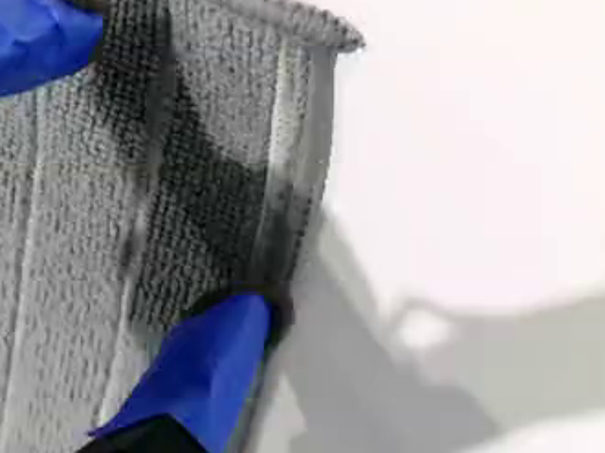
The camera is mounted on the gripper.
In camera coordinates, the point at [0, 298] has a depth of 17.8 cm.
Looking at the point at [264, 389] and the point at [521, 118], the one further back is the point at [264, 389].
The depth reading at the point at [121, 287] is 16.5 cm.
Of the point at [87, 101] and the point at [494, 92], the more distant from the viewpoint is the point at [87, 101].
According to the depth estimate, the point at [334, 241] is 14.4 cm from the camera.
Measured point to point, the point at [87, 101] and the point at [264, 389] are 6.4 cm apart.
